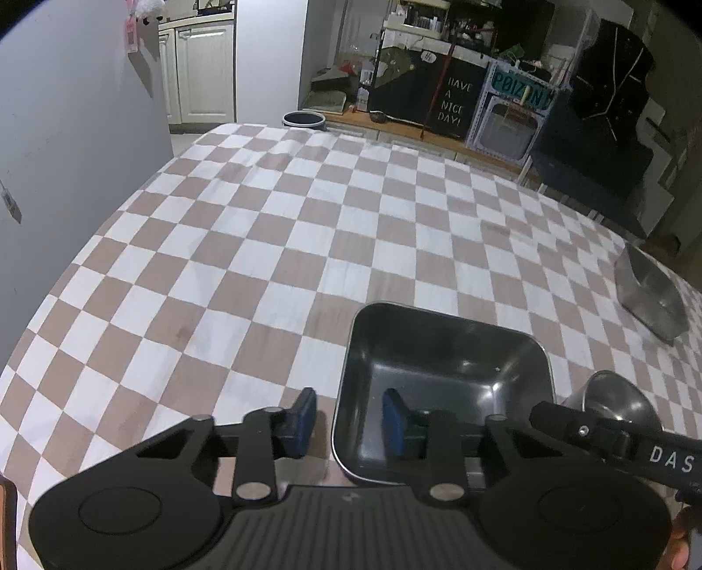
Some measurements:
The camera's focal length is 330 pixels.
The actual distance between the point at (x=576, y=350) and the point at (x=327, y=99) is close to 2.021 metres.
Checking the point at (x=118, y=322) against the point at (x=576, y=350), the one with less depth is the point at (x=118, y=322).
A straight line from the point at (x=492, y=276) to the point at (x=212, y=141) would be 0.392 metres long.
